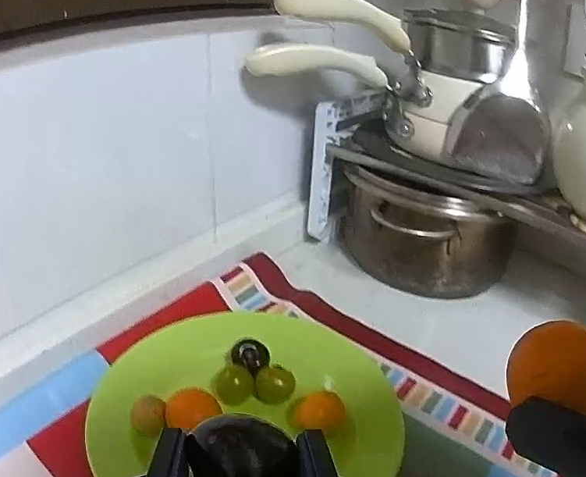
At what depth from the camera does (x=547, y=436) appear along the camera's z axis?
0.114 meters

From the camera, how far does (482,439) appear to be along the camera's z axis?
0.323 meters

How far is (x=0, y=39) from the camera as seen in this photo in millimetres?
290

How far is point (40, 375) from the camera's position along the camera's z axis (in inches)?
12.51

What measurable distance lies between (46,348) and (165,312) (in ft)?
0.370

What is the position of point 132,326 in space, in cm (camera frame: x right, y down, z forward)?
(-13.5, 7.2, 38.3)

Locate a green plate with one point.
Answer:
[372, 463]

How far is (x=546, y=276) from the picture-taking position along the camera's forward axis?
1.788 ft

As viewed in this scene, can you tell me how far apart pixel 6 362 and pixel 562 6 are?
0.676m

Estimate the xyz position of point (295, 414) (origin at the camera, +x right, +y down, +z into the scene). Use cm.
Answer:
(0.3, 12.0, 31.4)

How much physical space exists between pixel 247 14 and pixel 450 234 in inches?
12.21

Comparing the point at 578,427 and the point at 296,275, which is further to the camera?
the point at 296,275

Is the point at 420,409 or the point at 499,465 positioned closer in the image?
the point at 499,465

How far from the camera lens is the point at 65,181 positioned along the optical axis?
0.312 m

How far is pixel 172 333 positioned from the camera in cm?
37.9

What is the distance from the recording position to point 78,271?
34.5cm

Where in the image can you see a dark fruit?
[243,471]

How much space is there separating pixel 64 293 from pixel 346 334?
24.4 cm

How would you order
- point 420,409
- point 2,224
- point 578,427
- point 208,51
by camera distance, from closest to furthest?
point 578,427
point 2,224
point 420,409
point 208,51
